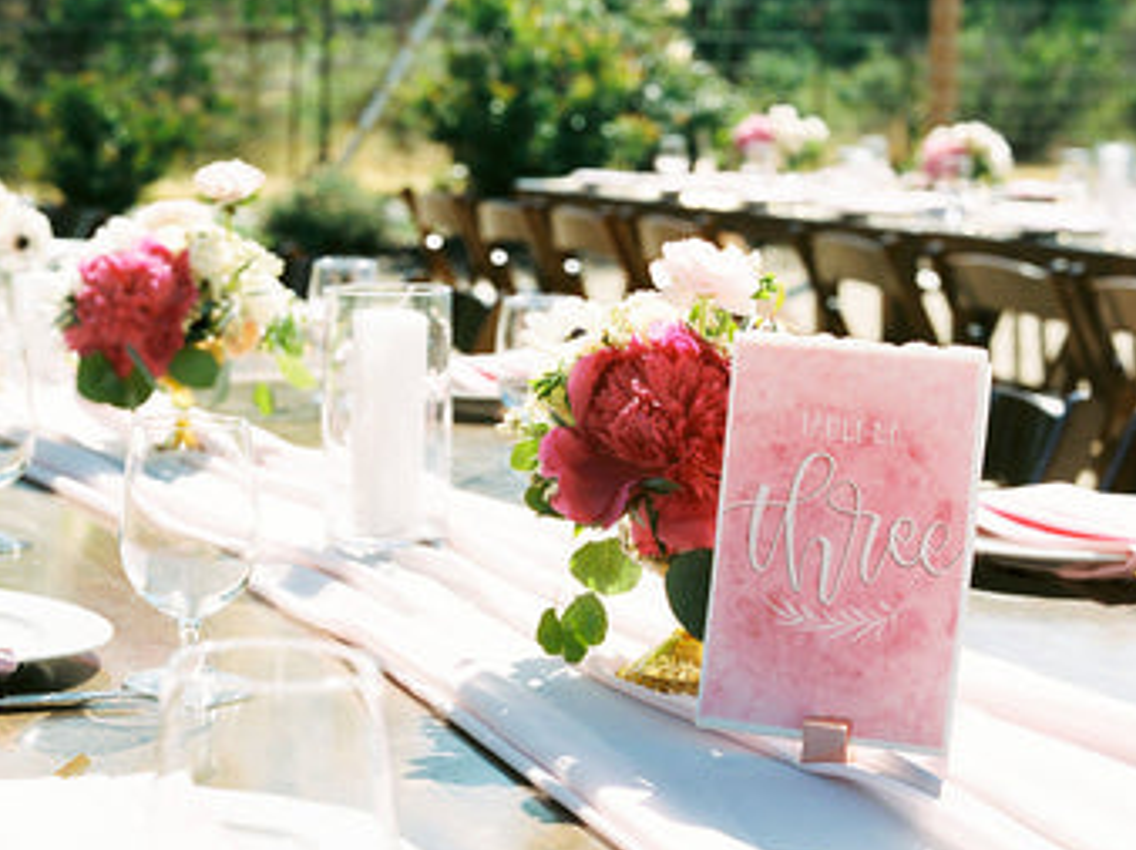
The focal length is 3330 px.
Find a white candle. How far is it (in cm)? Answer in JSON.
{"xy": [388, 421], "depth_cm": 225.0}
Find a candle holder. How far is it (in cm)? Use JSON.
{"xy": [388, 414], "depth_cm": 225.0}
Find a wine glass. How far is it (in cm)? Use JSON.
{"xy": [273, 824], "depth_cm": 126.3}
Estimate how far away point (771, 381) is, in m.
1.757
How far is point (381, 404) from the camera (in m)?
2.250
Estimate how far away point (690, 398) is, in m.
1.812
